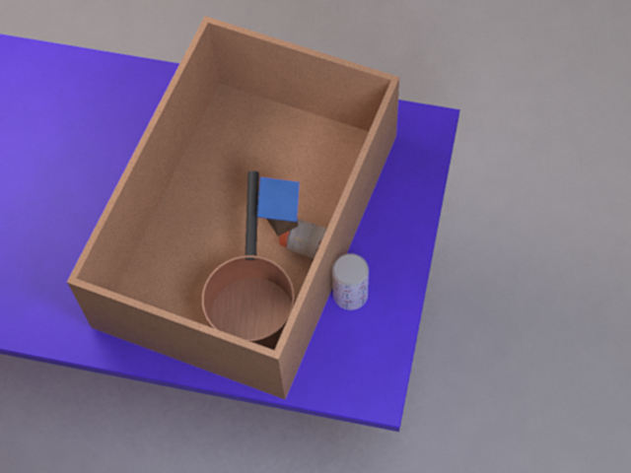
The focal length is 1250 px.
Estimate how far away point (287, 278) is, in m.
2.312
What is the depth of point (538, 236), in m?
3.132
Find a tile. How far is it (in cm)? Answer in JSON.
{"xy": [278, 199], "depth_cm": 233.7}
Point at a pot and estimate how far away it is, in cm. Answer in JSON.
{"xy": [249, 288], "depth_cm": 240.0}
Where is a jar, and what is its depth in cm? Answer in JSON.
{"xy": [304, 238], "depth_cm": 238.0}
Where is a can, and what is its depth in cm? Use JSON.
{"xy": [350, 281], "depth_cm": 227.5}
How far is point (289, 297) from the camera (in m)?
2.380
